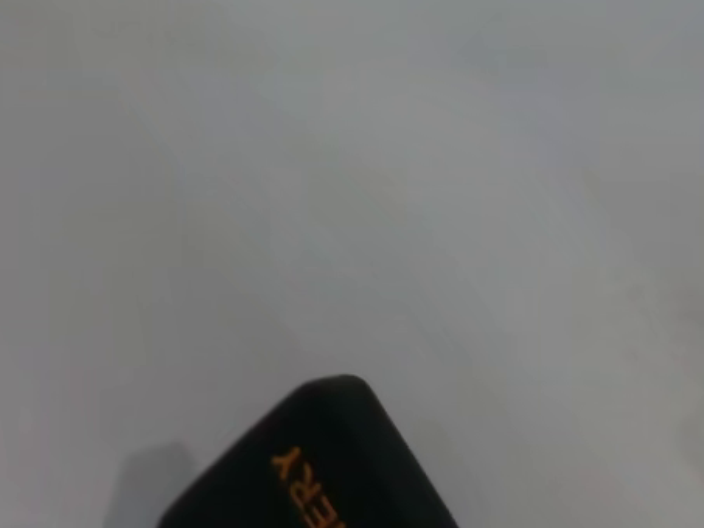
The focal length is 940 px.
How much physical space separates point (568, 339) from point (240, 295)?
0.388ft

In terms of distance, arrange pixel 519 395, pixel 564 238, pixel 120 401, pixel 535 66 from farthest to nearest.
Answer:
pixel 535 66 → pixel 564 238 → pixel 519 395 → pixel 120 401

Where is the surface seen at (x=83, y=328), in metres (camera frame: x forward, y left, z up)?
(0.287, 0.083, -0.020)

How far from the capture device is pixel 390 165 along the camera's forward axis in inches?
14.41

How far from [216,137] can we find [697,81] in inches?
9.47

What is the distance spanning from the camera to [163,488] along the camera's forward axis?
26.8cm

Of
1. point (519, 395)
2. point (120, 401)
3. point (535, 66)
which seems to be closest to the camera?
point (120, 401)

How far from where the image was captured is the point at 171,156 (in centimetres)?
33.6

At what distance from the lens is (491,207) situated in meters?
0.37

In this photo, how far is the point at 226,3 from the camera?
0.39 metres

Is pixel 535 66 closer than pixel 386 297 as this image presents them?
No

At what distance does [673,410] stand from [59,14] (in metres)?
0.27

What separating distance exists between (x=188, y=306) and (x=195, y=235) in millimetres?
29

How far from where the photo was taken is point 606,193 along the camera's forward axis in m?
0.39

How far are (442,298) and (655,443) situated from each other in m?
0.08

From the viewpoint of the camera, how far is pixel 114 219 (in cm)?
31.4

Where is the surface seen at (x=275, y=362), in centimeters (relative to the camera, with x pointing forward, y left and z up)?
(30.0, 2.4, -3.1)

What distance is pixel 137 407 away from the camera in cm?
27.8

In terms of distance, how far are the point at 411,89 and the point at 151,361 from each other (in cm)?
17.2

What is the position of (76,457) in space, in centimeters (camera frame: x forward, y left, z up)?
(26.5, 7.7, -5.5)

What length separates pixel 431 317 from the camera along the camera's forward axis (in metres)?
0.33

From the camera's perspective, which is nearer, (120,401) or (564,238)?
(120,401)

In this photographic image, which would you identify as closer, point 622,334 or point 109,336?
point 109,336
